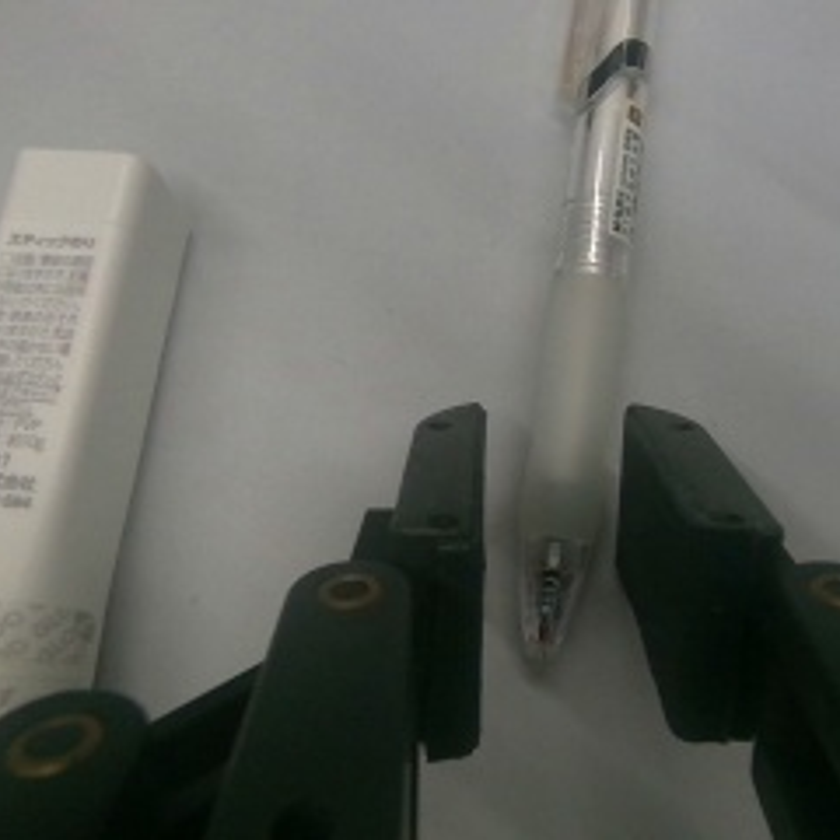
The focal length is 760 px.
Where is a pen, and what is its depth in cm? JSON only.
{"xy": [568, 481], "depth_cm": 10.7}
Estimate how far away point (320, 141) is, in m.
0.131
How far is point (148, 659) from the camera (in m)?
0.108
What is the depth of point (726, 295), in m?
0.122
